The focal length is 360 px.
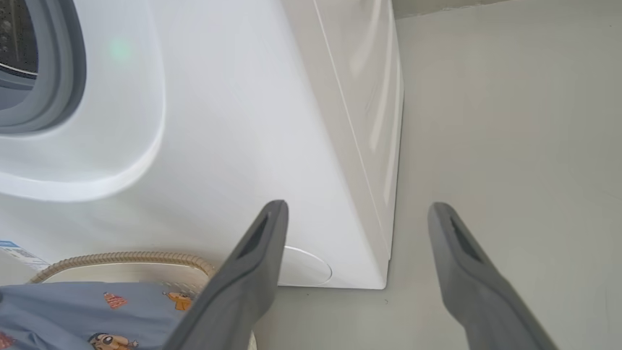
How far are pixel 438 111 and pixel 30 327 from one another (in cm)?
58.2

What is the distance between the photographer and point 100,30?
23.6 cm

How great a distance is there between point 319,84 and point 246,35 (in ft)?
0.179

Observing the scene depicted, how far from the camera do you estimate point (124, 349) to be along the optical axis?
34.4cm

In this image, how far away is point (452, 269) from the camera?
0.084 m

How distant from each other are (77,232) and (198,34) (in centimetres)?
35.8

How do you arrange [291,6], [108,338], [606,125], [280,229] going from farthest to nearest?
[606,125] → [108,338] → [291,6] → [280,229]

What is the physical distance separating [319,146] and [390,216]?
0.234 meters

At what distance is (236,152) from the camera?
27.5 cm

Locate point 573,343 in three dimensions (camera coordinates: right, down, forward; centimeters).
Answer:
(25.2, 16.3, 32.9)

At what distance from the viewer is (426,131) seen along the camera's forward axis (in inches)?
22.87

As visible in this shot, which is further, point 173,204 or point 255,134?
point 173,204

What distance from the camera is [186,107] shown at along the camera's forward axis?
0.815ft

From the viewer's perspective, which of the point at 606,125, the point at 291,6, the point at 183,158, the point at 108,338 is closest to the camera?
the point at 291,6

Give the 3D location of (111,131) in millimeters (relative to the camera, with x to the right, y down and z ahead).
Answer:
(-166, -37, 315)

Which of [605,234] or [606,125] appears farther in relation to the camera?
[606,125]

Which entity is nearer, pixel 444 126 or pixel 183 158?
pixel 183 158

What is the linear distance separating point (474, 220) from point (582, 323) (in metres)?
0.155

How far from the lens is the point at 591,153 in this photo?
0.452 meters

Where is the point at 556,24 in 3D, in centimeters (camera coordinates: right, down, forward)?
(49.2, -30.1, 65.8)

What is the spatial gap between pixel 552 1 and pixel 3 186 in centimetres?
99.1

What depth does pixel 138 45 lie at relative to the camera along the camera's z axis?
233 millimetres

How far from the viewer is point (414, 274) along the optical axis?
1.417ft
